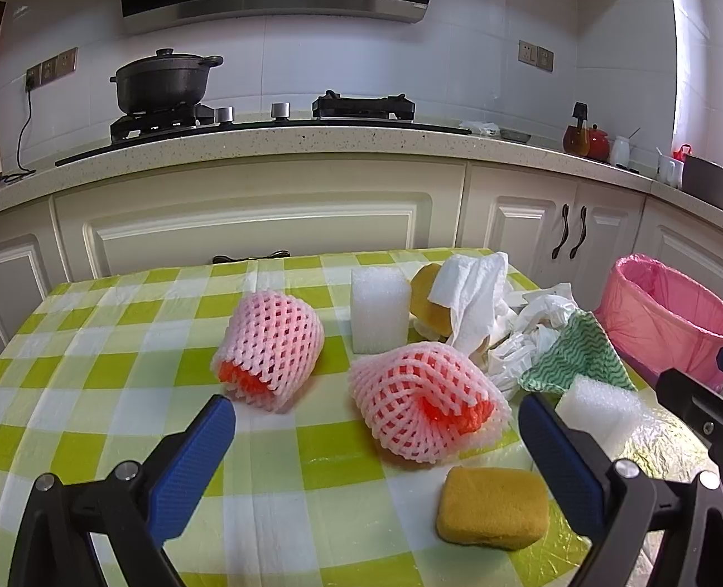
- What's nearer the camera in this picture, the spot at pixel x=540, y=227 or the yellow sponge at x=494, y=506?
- The nearer one is the yellow sponge at x=494, y=506.
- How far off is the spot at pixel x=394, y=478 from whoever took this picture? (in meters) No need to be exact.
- Around 0.21 m.
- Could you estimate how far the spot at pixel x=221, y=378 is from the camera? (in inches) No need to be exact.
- 10 in or so.
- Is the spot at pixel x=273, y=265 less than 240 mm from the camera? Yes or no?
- No
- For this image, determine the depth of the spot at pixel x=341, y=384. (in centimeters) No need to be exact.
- I'd estimate 29 cm.
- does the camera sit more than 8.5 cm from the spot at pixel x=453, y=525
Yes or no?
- Yes
